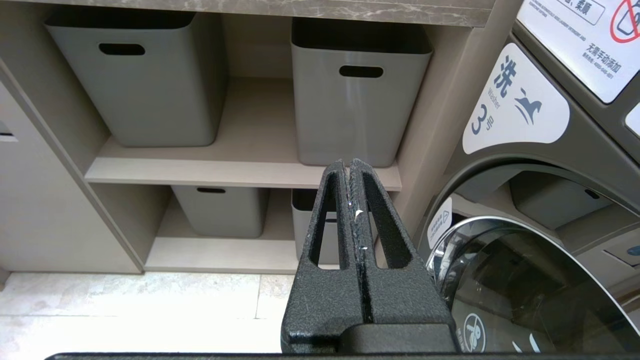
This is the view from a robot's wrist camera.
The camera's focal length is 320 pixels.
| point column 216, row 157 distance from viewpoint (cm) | 79.6 |
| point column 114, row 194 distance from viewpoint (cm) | 83.9 |
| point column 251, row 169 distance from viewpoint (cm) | 77.7 |
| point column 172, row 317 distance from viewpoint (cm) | 95.9 |
